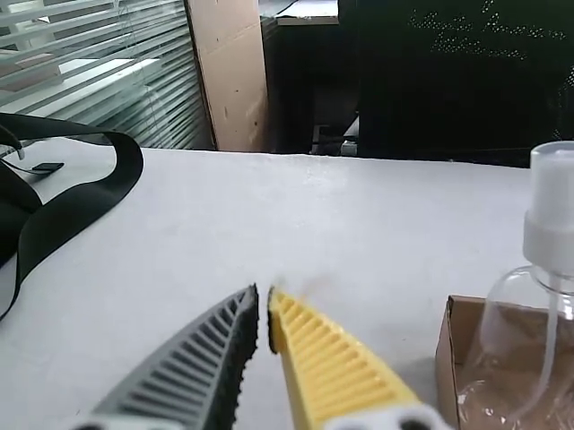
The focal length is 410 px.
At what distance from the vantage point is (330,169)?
33.9 centimetres

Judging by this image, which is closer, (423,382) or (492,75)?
(423,382)

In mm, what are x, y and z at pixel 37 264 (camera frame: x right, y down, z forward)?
(-165, 37, 277)

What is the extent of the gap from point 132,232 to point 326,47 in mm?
1070

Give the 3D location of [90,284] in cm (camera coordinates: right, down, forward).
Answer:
(-11.9, 4.6, 25.5)

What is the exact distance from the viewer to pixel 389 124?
0.495 m

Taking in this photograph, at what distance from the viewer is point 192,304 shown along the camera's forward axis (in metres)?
0.243

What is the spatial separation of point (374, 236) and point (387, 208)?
0.105ft

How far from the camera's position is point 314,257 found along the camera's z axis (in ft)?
0.886

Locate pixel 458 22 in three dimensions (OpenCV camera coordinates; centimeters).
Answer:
(17.8, -18.8, 40.9)

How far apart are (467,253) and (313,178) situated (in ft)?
0.415

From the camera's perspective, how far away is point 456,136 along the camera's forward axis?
481mm

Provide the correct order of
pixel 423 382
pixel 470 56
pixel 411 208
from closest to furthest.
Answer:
pixel 423 382 < pixel 411 208 < pixel 470 56

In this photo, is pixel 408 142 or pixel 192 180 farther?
pixel 408 142

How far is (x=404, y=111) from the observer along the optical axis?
0.483 meters

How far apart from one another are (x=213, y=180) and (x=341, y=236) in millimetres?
115

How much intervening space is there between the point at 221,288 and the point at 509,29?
1.248 feet

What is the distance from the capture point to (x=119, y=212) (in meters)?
0.303

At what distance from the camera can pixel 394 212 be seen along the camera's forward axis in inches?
11.81

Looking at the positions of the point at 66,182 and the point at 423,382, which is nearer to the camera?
the point at 423,382

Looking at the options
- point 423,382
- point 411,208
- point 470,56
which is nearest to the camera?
point 423,382

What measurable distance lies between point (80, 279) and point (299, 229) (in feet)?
0.479

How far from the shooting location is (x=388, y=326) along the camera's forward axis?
233 mm
